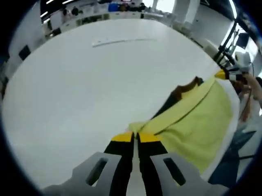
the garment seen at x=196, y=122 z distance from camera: 14.5 centimetres
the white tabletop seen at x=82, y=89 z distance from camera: 16.8 centimetres
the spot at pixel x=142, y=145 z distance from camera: 7.9 centimetres
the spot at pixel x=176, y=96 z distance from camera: 16.8 centimetres
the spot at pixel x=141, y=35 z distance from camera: 35.3 centimetres
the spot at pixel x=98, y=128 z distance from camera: 13.3 centimetres
